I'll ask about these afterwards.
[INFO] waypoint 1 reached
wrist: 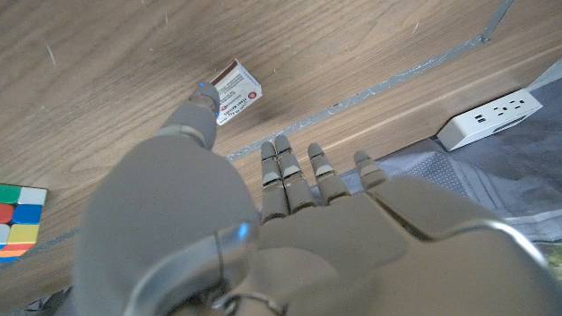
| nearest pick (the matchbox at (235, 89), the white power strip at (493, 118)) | The matchbox. |
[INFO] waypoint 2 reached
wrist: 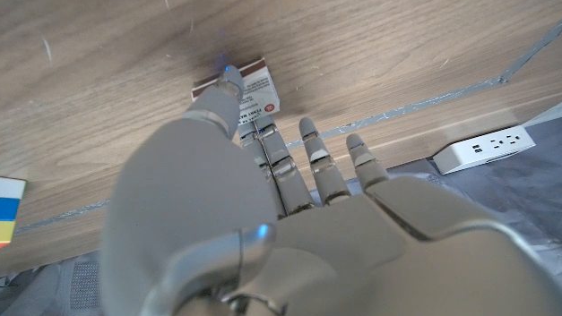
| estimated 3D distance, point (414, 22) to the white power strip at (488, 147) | 41.5 centimetres. |
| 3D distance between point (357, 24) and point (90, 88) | 17.1 centimetres. |
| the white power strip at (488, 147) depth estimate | 39.9 centimetres. |
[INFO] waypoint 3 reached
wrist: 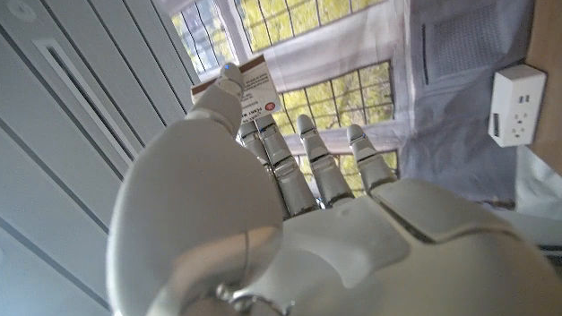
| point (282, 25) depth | 49.6 centimetres. |
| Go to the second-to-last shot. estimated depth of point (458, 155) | 40.7 centimetres. |
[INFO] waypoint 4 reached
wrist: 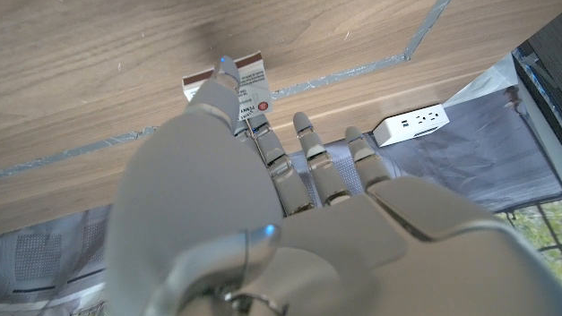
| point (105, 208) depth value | 51.8 centimetres. |
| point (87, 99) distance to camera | 19.7 centimetres. |
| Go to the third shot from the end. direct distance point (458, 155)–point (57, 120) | 58.0 centimetres. |
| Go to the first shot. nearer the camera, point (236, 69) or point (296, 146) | Point (236, 69). |
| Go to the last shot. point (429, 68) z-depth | 31.8 centimetres. |
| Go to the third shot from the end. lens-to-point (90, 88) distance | 12.3 centimetres. |
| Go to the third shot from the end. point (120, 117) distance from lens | 14.9 centimetres. |
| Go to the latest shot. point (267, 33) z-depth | 18.4 centimetres. |
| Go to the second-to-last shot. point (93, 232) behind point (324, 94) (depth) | 45.3 centimetres. |
